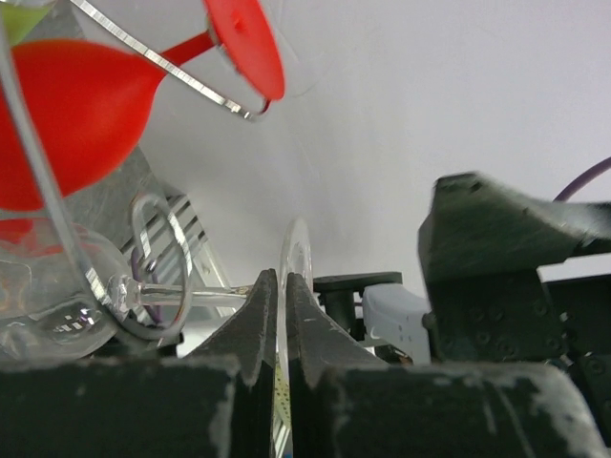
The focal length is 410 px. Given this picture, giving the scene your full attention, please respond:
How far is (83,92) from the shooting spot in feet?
0.63

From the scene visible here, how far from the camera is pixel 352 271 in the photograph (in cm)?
67.4

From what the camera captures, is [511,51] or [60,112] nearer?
[60,112]

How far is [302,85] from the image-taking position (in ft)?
1.73

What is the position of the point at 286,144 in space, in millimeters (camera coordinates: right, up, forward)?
(-27, 118, 576)

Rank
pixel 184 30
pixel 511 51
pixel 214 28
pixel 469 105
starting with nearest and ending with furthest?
pixel 214 28, pixel 511 51, pixel 469 105, pixel 184 30

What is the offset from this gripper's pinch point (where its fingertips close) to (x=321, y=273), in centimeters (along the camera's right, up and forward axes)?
(3.3, -5.5, 54.0)

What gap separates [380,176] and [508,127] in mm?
164

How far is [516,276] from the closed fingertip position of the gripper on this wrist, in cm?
10.6

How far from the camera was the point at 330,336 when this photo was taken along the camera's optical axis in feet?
0.29

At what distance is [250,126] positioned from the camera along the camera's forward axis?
57.5cm

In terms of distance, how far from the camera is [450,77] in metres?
0.48

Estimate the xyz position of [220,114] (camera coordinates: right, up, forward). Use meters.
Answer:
(-0.120, 0.162, 0.576)

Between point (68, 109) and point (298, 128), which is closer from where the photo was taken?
point (68, 109)

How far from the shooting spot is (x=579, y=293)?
19.4cm

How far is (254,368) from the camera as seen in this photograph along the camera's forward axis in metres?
0.07

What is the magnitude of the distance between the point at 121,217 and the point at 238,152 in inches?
7.33

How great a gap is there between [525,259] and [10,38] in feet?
0.94

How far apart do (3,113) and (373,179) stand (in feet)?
1.48

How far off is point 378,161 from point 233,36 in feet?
1.34

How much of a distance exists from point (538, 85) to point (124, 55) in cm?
43.4

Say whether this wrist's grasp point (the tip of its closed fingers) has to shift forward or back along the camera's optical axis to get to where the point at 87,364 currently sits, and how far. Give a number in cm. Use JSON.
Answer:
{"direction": "back", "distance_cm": 11.6}

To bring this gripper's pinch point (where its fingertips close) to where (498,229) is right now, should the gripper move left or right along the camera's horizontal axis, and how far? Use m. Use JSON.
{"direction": "right", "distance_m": 0.076}

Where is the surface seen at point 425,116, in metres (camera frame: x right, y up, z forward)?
(0.146, 0.137, 0.508)

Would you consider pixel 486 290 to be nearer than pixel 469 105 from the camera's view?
Yes

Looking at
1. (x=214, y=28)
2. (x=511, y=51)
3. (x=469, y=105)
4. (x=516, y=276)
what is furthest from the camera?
(x=469, y=105)

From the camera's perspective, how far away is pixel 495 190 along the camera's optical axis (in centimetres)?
13.1
